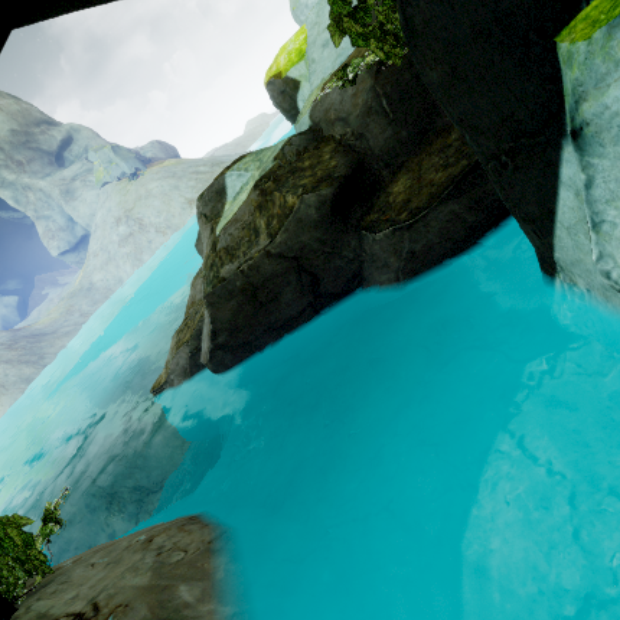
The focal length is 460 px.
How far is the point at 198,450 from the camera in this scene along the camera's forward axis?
11.0 m

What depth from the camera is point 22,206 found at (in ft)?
196

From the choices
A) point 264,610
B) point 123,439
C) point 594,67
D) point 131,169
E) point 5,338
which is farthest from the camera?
point 131,169

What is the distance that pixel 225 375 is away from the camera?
746 cm

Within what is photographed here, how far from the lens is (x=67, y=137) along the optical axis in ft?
207

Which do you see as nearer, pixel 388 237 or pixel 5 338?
pixel 388 237

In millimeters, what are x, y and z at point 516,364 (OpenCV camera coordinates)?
(1825, 485, 3915)

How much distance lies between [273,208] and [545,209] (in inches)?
150

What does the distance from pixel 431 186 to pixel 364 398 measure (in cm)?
240

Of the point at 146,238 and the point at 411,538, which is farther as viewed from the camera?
the point at 146,238

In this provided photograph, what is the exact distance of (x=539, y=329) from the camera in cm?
404

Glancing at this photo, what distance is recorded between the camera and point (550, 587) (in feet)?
8.80

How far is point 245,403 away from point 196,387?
159 cm

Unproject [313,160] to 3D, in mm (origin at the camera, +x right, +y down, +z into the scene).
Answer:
(74, -1946, 6496)

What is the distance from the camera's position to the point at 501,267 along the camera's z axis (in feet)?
17.0

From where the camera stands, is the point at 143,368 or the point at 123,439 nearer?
the point at 123,439

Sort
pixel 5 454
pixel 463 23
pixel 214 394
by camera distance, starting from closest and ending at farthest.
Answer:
pixel 463 23 → pixel 214 394 → pixel 5 454

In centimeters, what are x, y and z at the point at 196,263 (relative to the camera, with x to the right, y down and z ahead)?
(-944, -369, 4067)

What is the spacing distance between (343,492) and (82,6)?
4.21 m

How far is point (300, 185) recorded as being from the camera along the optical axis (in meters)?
6.09

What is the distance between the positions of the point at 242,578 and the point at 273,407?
2961 mm

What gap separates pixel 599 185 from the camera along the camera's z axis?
198cm

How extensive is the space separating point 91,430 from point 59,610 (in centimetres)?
2754
